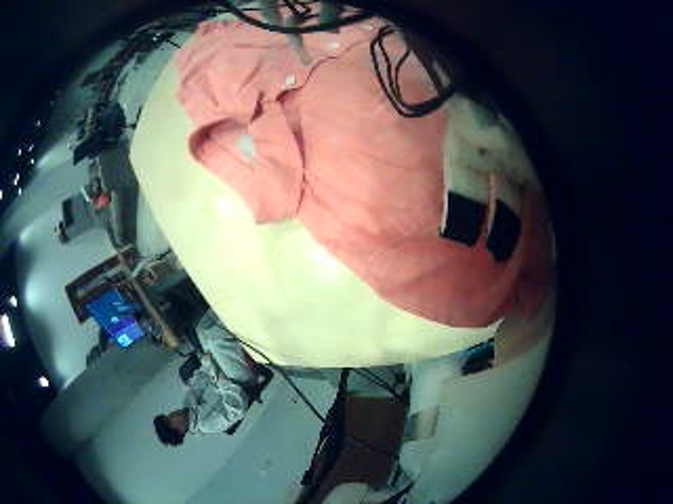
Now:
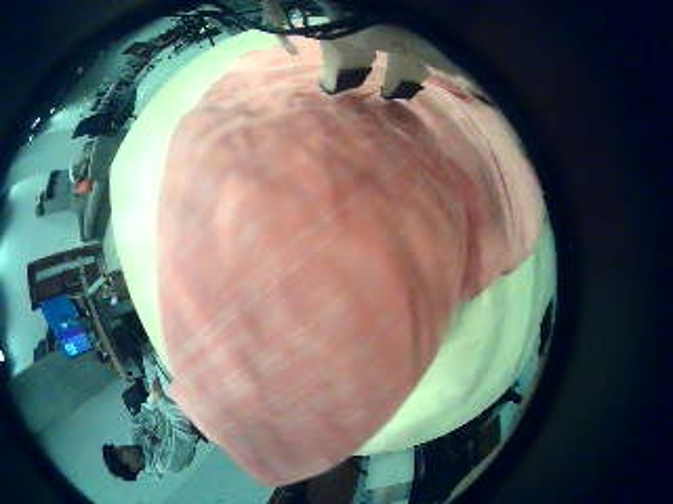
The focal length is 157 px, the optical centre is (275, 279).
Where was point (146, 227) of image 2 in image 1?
[174, 174]
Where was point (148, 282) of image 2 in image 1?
[182, 216]
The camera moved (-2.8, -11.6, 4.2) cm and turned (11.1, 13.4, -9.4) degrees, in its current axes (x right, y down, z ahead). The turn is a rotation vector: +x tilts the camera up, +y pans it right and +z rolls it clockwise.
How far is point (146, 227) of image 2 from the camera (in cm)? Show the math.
In image 1: (174, 174)
Lens distortion: too large to triangulate
Estimated depth ≈ 17.8 cm
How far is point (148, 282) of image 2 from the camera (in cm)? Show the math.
In image 1: (182, 216)
Lens distortion: too large to triangulate
Estimated depth ≈ 20.8 cm
